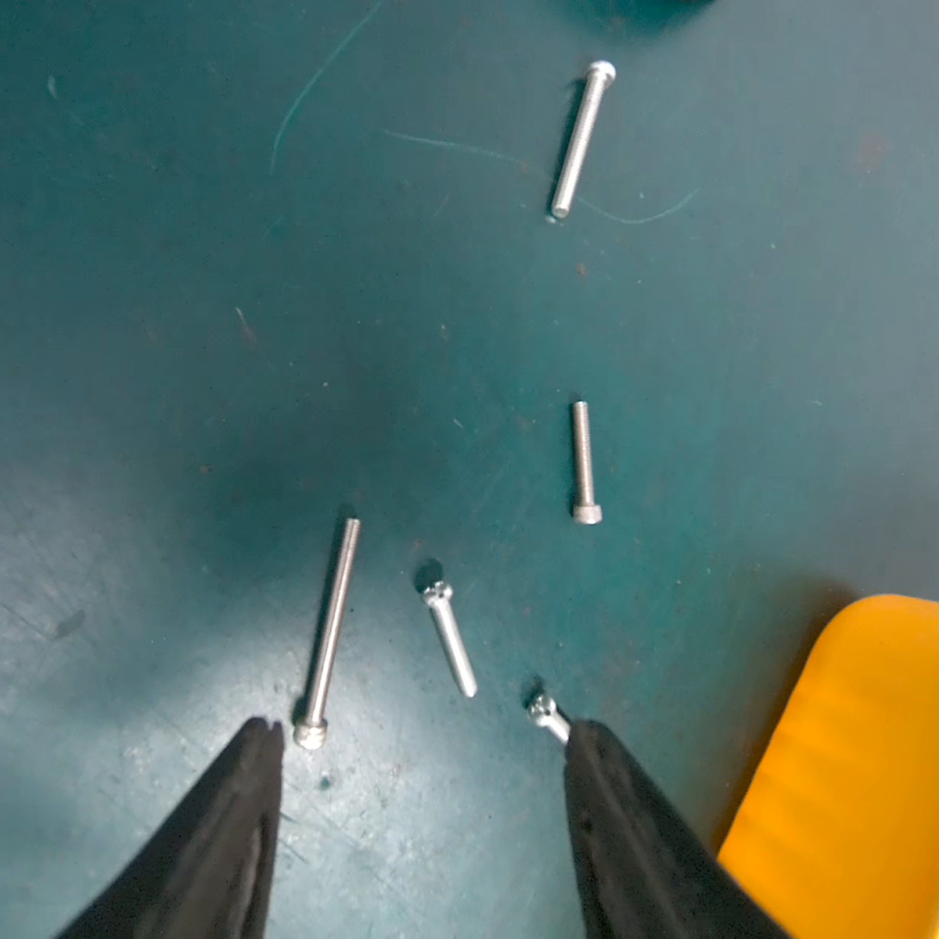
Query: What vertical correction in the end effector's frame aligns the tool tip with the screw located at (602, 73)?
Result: up 11.3 centimeters
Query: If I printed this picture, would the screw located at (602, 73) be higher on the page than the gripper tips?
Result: yes
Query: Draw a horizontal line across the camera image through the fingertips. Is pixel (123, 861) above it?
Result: no
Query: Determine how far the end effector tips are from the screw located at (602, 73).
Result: around 17.5 centimeters
